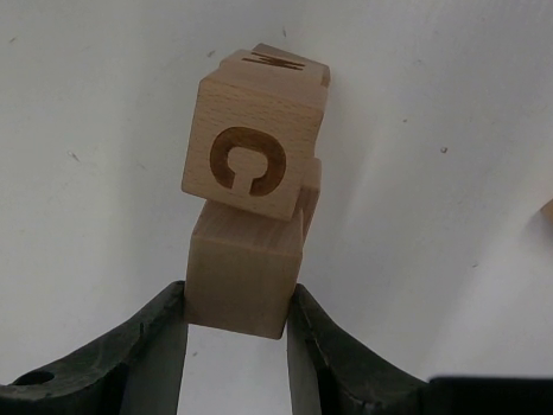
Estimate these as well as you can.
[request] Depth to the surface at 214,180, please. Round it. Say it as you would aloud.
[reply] Twelve centimetres
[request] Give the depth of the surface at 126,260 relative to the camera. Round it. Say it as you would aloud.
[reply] Twenty-six centimetres
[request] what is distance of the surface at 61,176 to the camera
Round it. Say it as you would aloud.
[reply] Twenty-four centimetres
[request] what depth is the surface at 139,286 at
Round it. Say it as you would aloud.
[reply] Twenty-seven centimetres
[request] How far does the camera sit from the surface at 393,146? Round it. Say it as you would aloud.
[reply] Twenty-two centimetres
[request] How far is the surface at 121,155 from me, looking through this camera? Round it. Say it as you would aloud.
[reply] Twenty-three centimetres
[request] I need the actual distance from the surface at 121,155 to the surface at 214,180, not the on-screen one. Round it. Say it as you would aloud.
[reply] Thirteen centimetres
